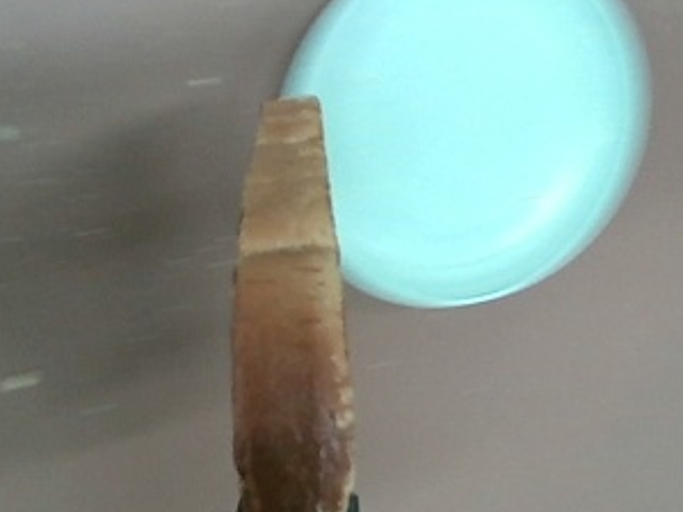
How far apart are the spot at pixel (222, 172) and the spot at pixel (309, 30) in real space, point to point?
=> 85 millimeters
What's the distance from my viewpoint to the spot at pixel (229, 170)?
=> 459 millimeters
What's the range from the camera to the spot at pixel (359, 92)?
=> 453 millimeters
What distance separates the spot at pixel (314, 17) from the camera?
=> 443 millimeters
Where along the depth axis is the spot at pixel (222, 172), counting from the camera?
=> 459 millimeters
What's the camera depth reading for the spot at pixel (661, 122)?
=> 516 millimeters
Say the depth of the spot at pixel (42, 76).
=> 419 millimeters
